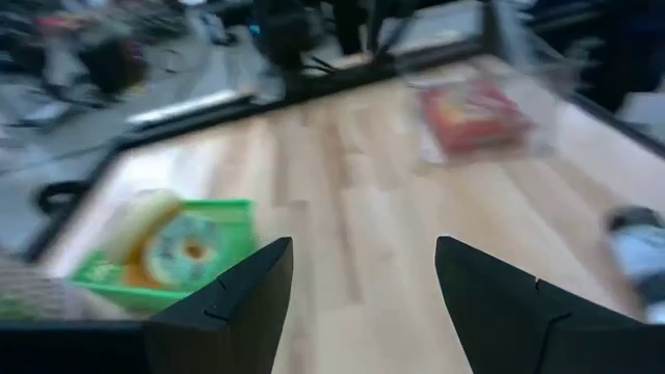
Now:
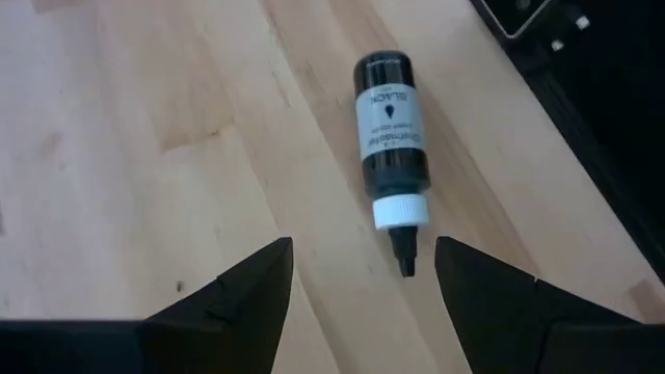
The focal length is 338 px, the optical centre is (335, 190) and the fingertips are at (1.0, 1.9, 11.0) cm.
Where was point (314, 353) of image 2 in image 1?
out of view
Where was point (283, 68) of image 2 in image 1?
[541, 224]
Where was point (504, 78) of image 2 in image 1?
out of view
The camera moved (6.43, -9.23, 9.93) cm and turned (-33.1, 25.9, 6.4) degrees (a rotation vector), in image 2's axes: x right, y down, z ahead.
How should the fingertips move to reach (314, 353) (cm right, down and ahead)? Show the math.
In image 1: out of view, so can't triangulate
Estimated depth ≈ 17.0 cm
Right of the camera = (x − centre x) × depth ÷ focal length = (314 − 335) × 17.0 ÷ 338 = -1.1 cm
Down from the camera = (y − centre y) × depth ÷ focal length = (353 − 190) × 17.0 ÷ 338 = 8.2 cm
From the fingertips = (right, down, depth) − fingertips = (-1.1, 8.2, 17.0) − (1.0, 1.9, 11.0) = (-2.1, 6.3, 6.0) cm
Is that point where the fingertips would close? no
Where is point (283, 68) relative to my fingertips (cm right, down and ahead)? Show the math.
In image 1: (541, 224)
Lens distortion: small
Without the rotation = (541, 224) rotated by (33.1, -25.9, -6.4) degrees = (368, 8)
Shift in x = 368 − 283 = 85 px
Pixels from centre = 368 − 335 = 33 px
Depth = (focal length × move right − pixels from centre × move ahead) ÷ shift = (338 × 6.43 − 33 × 9.93) ÷ 85 = (2173.34 − 327.69) ÷ 85 = 1845.65 ÷ 85 = 21.7 cm
Right of the camera = (x − centre x) × depth ÷ focal length = (283 − 335) × 21.7 ÷ 338 = -3.3 cm
Down from the camera = (y − centre y) × depth ÷ focal length = (68 − 190) × 21.7 ÷ 338 = -7.8 cm
From the fingertips = (right, down, depth) − fingertips = (-3.3, -7.8, 21.7) − (1.0, 1.9, 11.0) = (-4.3, -9.7, 10.7) cm
Is that point where the fingertips would close? no
